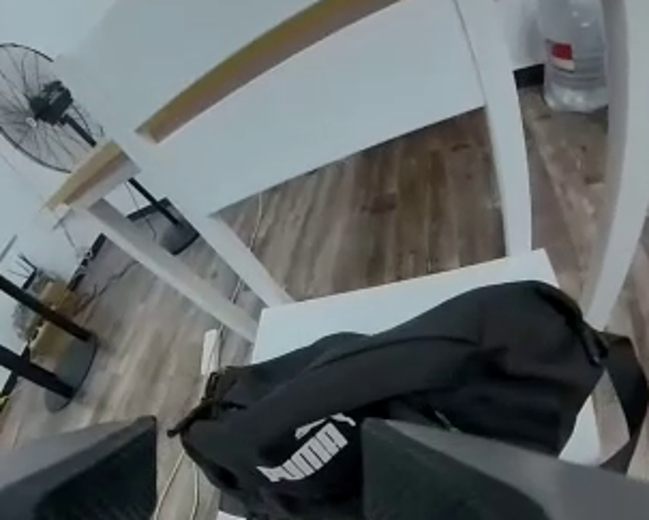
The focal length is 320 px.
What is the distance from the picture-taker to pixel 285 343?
1.451 feet

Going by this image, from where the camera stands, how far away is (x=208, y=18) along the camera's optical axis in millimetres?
214

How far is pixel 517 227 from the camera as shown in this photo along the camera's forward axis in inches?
13.89

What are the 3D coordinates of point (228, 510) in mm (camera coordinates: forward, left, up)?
(314, 103, -301)

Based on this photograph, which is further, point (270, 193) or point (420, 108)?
point (270, 193)

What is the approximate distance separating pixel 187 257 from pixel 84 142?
877 millimetres

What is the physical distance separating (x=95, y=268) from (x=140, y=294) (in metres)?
1.260

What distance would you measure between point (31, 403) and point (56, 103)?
2.053 meters

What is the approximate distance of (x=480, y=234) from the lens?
943 millimetres

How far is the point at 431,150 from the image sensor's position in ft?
4.163

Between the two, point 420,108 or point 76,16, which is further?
point 76,16

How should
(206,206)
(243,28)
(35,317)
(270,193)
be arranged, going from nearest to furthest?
1. (243,28)
2. (206,206)
3. (270,193)
4. (35,317)

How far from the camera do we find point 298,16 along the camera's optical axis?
0.217m

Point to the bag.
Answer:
(425, 375)

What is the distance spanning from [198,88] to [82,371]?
1.980 m

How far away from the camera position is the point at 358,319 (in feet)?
1.354

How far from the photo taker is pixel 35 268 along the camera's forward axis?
2158mm

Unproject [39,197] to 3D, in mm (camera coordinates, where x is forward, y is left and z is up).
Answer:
(2332, 2687, 634)
